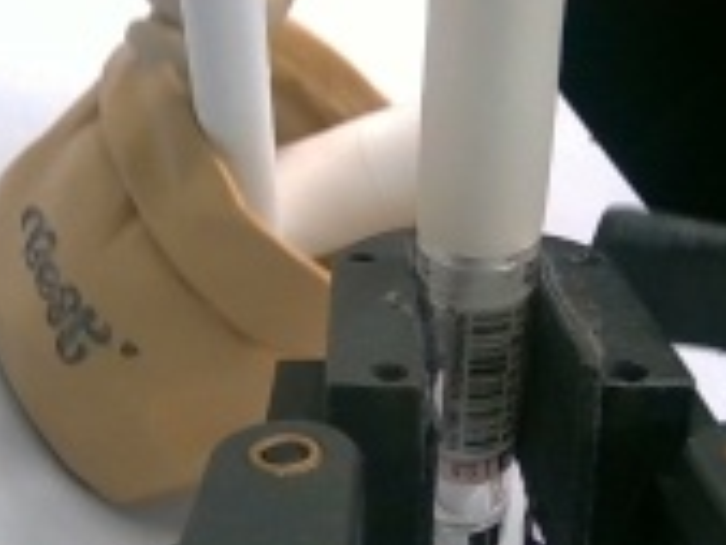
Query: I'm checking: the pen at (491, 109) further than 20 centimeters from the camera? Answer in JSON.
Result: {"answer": false}
